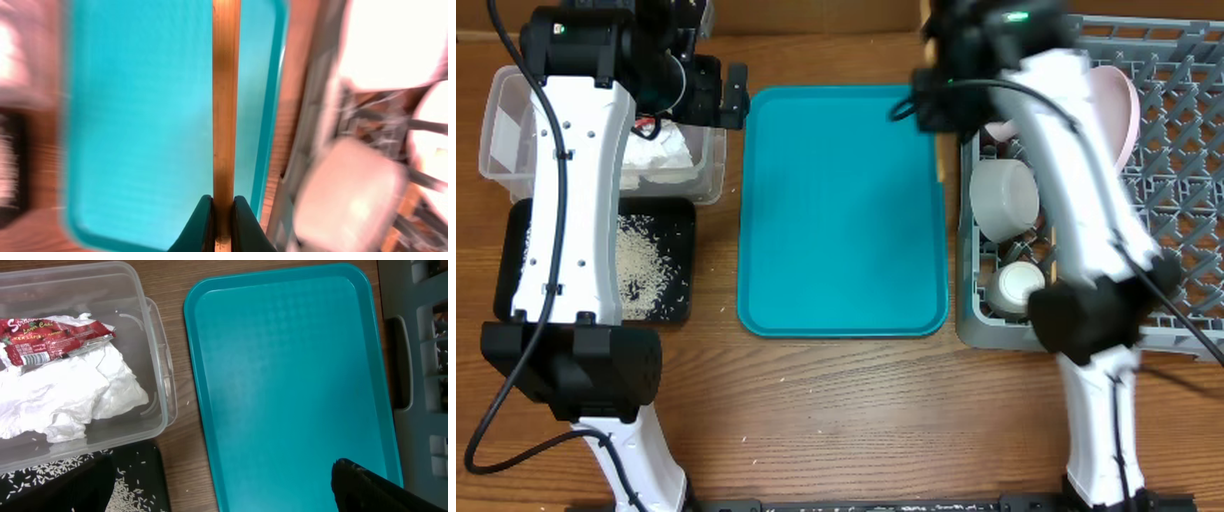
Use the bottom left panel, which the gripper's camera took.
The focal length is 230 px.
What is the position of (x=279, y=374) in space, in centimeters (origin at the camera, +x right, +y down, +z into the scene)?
(8.6, -1.9, 35.7)

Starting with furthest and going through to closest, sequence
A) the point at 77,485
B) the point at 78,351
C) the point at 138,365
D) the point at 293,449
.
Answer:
the point at 293,449 > the point at 138,365 > the point at 78,351 > the point at 77,485

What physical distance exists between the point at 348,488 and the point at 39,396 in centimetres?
34.6

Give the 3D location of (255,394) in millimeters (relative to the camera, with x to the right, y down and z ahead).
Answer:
(48, 11, 352)

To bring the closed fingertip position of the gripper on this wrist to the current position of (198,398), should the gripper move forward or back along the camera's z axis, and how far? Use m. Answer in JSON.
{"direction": "forward", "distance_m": 0.247}

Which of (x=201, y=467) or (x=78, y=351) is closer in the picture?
(x=78, y=351)

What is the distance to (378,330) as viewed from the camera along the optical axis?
1.200ft

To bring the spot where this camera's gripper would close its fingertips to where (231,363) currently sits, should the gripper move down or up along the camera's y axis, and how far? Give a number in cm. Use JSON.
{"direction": "up", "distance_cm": 7.0}

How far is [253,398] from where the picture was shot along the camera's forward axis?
0.35 m

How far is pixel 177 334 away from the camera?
0.34m

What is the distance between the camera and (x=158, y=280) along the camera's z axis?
1.104 ft

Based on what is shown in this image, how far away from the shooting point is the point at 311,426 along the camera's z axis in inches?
14.31

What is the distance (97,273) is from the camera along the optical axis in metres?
0.23

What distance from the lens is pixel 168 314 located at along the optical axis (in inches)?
13.32

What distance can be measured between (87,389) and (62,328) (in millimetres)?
82

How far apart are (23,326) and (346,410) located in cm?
47.2

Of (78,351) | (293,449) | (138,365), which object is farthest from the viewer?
(293,449)

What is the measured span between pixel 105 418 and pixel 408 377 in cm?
46.2

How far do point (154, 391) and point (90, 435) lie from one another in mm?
98

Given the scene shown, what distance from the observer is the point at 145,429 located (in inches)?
11.51

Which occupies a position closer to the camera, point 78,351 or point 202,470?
point 78,351

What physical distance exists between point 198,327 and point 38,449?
0.855 ft

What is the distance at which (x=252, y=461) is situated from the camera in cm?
35.0

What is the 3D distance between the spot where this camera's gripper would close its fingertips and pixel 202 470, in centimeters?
26.6

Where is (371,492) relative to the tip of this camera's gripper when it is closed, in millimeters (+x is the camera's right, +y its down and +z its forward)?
(48, 0, -24)

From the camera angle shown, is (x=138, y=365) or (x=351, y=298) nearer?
(x=138, y=365)

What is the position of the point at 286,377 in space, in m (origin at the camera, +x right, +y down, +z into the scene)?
(0.098, -0.014, 0.359)
